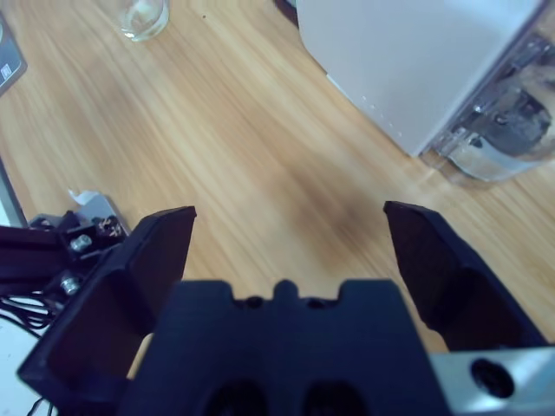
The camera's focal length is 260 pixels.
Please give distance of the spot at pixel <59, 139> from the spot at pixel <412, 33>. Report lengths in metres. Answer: 0.40
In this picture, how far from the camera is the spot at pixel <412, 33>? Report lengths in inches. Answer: 6
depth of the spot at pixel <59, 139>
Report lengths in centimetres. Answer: 32
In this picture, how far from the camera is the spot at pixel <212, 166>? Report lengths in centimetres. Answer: 28
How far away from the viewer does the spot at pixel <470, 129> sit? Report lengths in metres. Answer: 0.17
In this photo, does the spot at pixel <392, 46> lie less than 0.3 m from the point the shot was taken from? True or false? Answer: True
